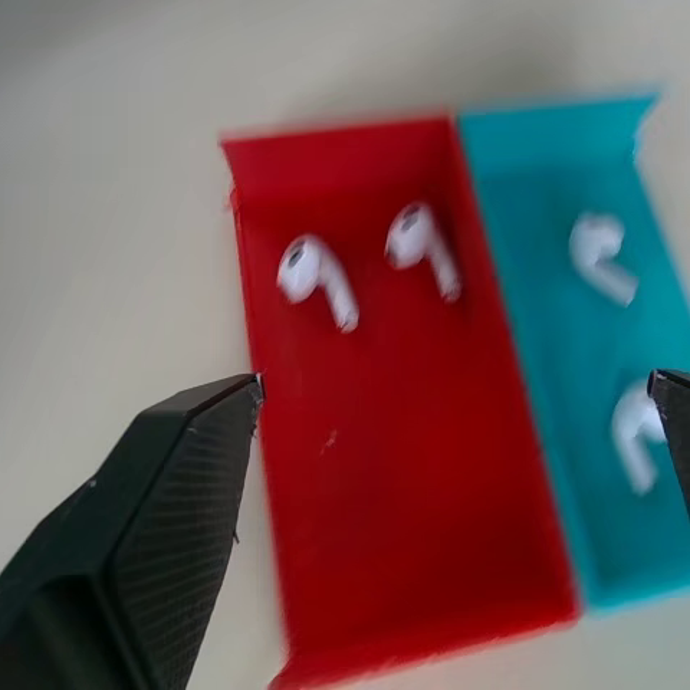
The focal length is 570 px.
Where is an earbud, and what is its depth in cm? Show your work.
Pixel: (311, 266)
Opposite edges: (287, 251), (357, 321)
Apparent size = √((357 - 287)² + (321 - 251)²) = 99 px
Actual size ≈ 3.3 cm
Distance from the camera = focal length × actual size / apparent size = 570 × 3.3 / 99 = 19.0 cm
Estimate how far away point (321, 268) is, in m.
0.188
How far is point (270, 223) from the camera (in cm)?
20.5
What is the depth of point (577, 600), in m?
0.155
